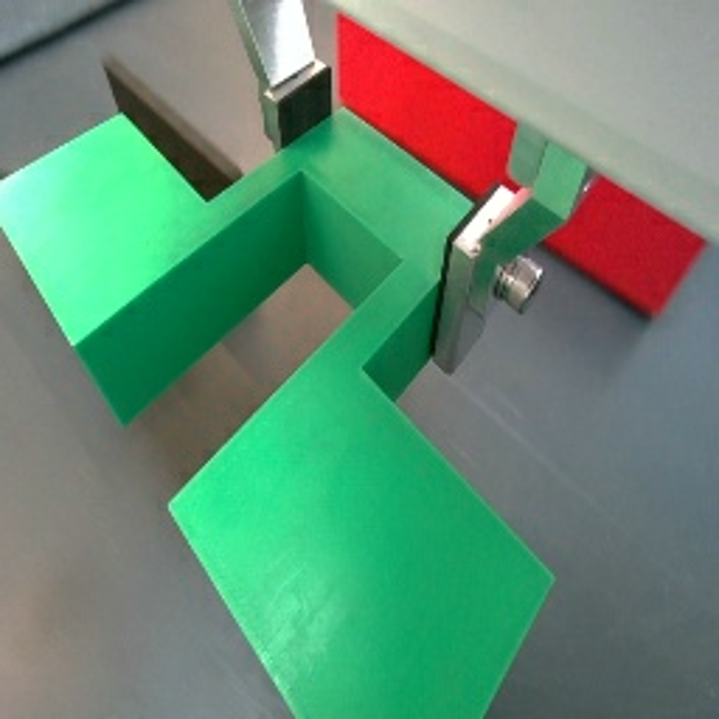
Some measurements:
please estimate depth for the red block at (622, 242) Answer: Approximately 8.9 inches.
